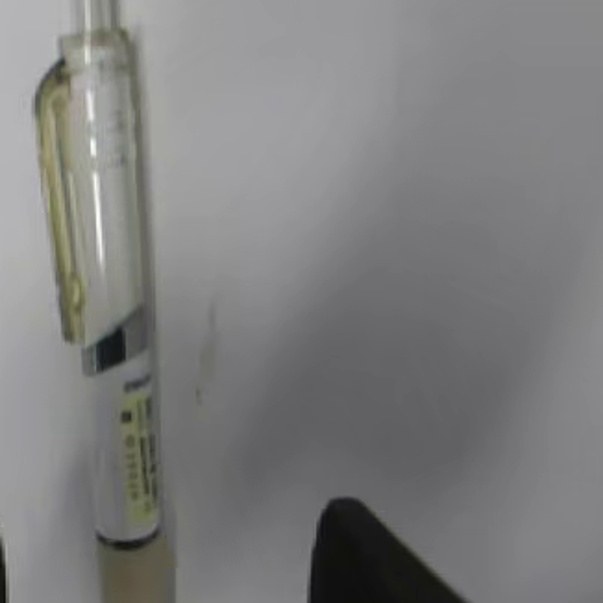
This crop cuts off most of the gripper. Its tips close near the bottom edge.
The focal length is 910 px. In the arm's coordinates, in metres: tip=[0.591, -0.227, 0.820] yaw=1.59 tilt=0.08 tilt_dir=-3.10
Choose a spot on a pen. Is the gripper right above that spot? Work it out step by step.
Pen: pixel (86, 110)
Where the gripper would land: (157, 464)
Error right in the picture ≈ -0.010 m
Error up in the picture ≈ 0.058 m
Picture right, in the arm's axes = (cos(yaw), sin(yaw)) = (cos(1.59), sin(1.59)) = (-0.019, 1.000)
Picture up, in the arm's axes = (-sin(yaw), cos(yaw)) = (-1.000, -0.019)
Move = error right * picture right + error up * picture up = -0.010 * (-0.019, 1.000) + 0.058 * (-1.000, -0.019) = (-0.058, -0.011) m
Goal = tip + move = (0.591, -0.227) + (-0.058, -0.011) = (0.533, -0.238) m
Length of the move = sqrt((-0.058)^2 + (-0.011)^2) = 0.059 m
Lined up (within 0.02 m)? 0.059 >= 0.02, so no
